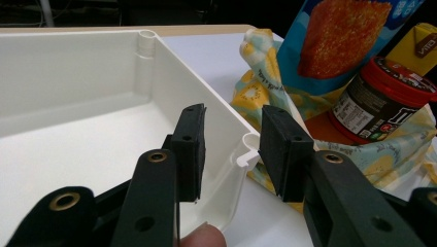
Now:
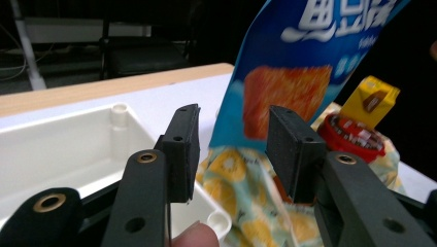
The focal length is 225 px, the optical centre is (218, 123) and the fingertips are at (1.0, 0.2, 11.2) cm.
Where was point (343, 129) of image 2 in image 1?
[392, 69]
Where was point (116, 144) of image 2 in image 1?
[141, 75]
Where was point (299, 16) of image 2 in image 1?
out of view
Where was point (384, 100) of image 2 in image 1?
out of view
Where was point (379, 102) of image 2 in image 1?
[435, 45]
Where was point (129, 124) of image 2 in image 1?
[156, 53]
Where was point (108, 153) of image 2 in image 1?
[131, 86]
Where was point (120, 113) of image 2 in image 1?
[147, 40]
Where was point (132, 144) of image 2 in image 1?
[158, 77]
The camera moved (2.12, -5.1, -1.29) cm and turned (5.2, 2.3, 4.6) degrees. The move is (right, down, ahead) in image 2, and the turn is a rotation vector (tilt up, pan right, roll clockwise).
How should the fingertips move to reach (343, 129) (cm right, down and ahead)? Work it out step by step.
Match in image 1: (392, 69)
Lens distortion: small
With the camera's turn undone = (392, 69) rotated by (-5.2, -2.3, -4.6) degrees = (371, 79)
Parallax in y = 79 - 129 = -50 px
Pixels from centre = 79 - 123 = -44 px
Depth = (focal length * move down - pixels from centre * move ahead) / parallax = (225 * (-5.1) - (-44) * (-1.29)) / (-50) = (-1147.5 - 56.76) / (-50) = -1204.26 / (-50) = 24.1 cm
Right of the camera: about 13.5 cm
Down from the camera: about 0.6 cm
From the fingertips = (right, down, depth) - fingertips = (13.5, 0.6, 24.1) - (1.0, 0.2, 11.2) = (12.5, 0.4, 12.9) cm
Between the fingers? no
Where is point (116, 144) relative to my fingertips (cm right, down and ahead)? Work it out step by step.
Match in image 1: (141, 75)
Lens distortion: small
With the camera's turn undone = (141, 75) rotated by (-5.2, -2.3, -4.6) degrees = (129, 102)
Parallax in y = 102 - 144 = -42 px
Pixels from centre = 102 - 123 = -21 px
Depth = (focal length * move down - pixels from centre * move ahead) / parallax = (225 * (-5.1) - (-21) * (-1.29)) / (-42) = (-1147.5 - 27.09) / (-42) = -1174.59 / (-42) = 28.0 cm
Right of the camera = (x - centre x) * depth / focal length = (116 - 218) * 28.0 / 225 = -12.7 cm
Down from the camera = (y - centre y) * depth / focal length = (144 - 123) * 28.0 / 225 = 2.6 cm
From the fingertips = (right, down, depth) - fingertips = (-12.7, 2.6, 28.0) - (1.0, 0.2, 11.2) = (-13.7, 2.4, 16.8) cm
Between the fingers? no
